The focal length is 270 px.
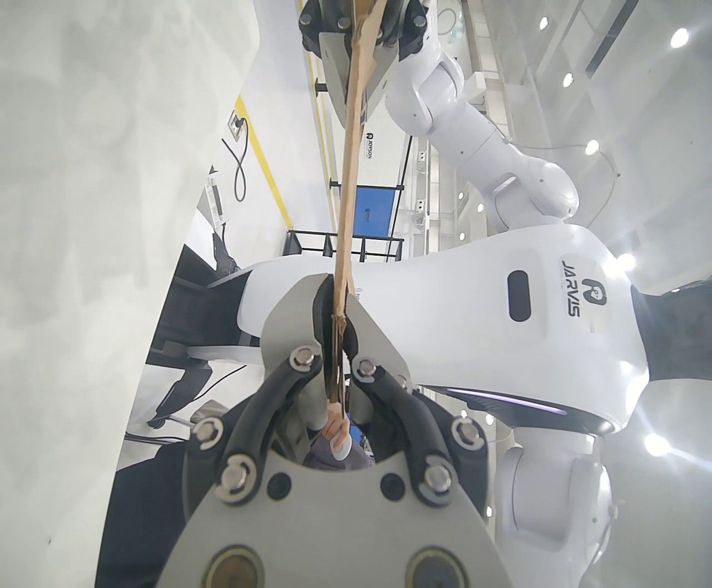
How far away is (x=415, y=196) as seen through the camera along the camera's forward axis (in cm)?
505.7

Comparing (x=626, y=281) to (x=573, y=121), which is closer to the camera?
(x=626, y=281)

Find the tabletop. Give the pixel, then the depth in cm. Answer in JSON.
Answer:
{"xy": [84, 224], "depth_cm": 22.0}

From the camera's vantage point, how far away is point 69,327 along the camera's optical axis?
215 millimetres

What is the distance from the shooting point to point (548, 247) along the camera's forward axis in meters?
0.335

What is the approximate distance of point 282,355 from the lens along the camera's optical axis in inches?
3.76

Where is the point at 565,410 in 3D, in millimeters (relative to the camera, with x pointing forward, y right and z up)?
(301, 269, -132)

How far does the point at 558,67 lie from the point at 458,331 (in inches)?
227.52

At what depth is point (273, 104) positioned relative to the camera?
1.915 metres

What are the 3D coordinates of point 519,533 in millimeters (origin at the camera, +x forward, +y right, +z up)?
(281, 206, -268)

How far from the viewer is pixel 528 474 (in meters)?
0.318

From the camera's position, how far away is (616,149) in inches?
119.90

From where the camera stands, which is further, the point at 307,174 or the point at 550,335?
the point at 307,174

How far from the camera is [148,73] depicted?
26.1 centimetres

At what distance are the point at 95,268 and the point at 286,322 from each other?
0.814 ft

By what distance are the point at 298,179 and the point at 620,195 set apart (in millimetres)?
3961

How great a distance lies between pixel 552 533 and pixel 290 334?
1.282 feet

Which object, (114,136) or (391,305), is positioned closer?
(114,136)

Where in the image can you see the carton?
(349, 195)
